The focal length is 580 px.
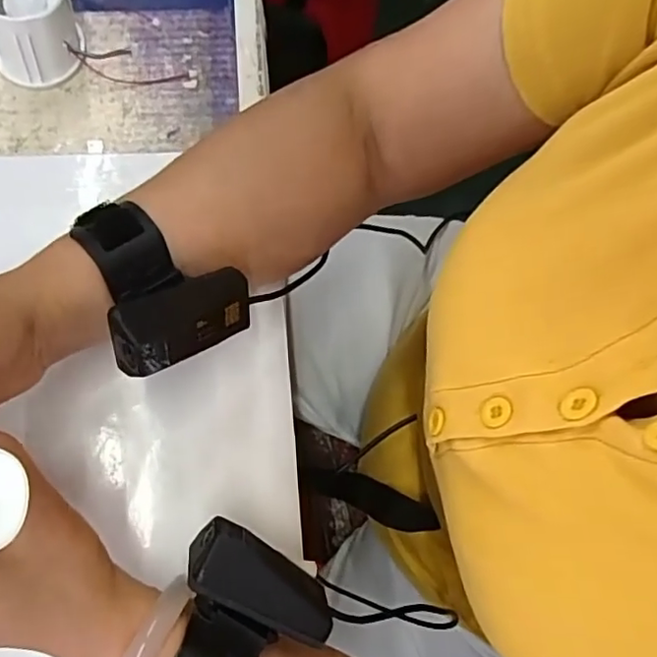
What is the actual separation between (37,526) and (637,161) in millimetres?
250

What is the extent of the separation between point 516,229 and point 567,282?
0.032 metres

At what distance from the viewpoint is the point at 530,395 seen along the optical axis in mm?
245

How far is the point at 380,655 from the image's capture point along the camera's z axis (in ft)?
1.522

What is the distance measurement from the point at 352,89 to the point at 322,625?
26.2 centimetres

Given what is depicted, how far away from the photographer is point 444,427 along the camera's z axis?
27.0cm

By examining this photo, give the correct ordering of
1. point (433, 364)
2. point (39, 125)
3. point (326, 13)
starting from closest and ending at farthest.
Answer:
point (433, 364)
point (39, 125)
point (326, 13)

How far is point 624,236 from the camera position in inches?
8.92

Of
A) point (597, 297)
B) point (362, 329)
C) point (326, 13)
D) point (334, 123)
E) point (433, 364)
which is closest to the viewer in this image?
point (597, 297)

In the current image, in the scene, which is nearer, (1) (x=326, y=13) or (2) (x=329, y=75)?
(2) (x=329, y=75)

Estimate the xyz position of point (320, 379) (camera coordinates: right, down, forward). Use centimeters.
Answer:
(-1.3, 4.7, 51.5)

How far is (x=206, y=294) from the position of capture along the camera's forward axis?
0.878 feet

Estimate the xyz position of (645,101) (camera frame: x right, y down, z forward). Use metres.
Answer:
(0.096, -0.070, 0.223)

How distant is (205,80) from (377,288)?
207 mm

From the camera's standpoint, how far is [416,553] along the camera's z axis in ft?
1.420

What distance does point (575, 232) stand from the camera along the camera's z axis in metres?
0.239

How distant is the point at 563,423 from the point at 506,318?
0.161 ft

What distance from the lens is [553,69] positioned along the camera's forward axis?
0.256 metres

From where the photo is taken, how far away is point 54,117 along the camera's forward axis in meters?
0.353

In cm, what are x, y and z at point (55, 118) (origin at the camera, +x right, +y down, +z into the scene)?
(-17.5, -13.3, 35.3)

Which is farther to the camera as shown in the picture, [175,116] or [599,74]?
[175,116]

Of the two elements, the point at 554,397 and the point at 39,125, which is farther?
the point at 39,125

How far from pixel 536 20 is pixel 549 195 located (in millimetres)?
64
